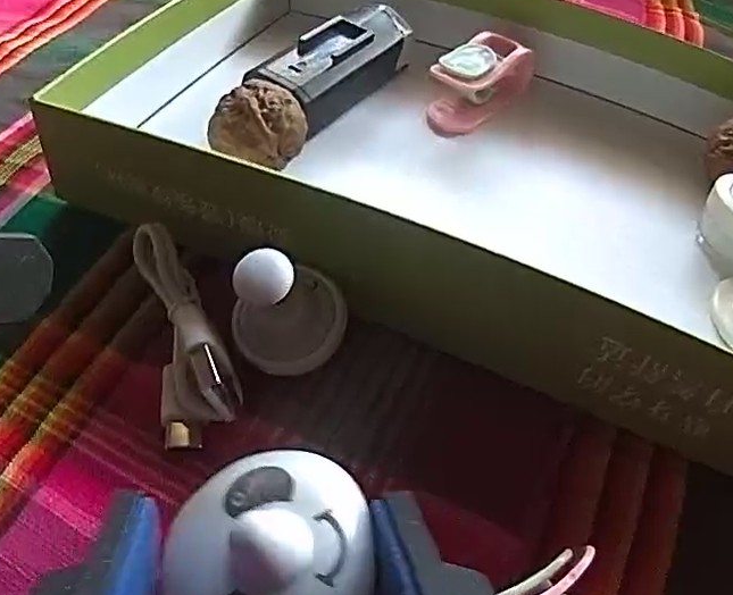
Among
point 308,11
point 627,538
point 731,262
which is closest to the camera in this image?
point 627,538

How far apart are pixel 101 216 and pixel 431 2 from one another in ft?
0.491

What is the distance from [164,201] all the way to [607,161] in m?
0.144

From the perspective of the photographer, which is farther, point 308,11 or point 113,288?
point 308,11

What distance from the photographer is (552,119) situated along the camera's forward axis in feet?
0.776

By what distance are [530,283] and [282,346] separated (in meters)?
0.054

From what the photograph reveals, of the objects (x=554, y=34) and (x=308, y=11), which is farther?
(x=308, y=11)

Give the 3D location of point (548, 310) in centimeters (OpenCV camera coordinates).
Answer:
(3.7, 0.2, 14.1)

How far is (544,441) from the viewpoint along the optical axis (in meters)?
0.151

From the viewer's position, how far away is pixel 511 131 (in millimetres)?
229

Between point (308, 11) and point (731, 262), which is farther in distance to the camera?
point (308, 11)

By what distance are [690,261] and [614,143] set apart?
2.23 inches

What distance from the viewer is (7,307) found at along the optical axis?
0.423 feet

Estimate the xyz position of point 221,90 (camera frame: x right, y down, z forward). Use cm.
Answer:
(-4.9, -7.2, 23.2)

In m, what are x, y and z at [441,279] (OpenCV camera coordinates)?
(0.016, -0.004, 0.147)

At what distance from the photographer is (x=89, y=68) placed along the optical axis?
18.2cm

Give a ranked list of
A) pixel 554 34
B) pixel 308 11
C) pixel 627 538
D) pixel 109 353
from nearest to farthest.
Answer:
pixel 627 538 < pixel 109 353 < pixel 554 34 < pixel 308 11

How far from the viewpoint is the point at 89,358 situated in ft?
0.513

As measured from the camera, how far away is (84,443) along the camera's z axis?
0.461 ft

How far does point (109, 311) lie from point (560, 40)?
186 millimetres

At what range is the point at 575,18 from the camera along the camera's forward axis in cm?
23.4

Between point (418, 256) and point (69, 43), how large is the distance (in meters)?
0.206

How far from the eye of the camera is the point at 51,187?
0.646ft
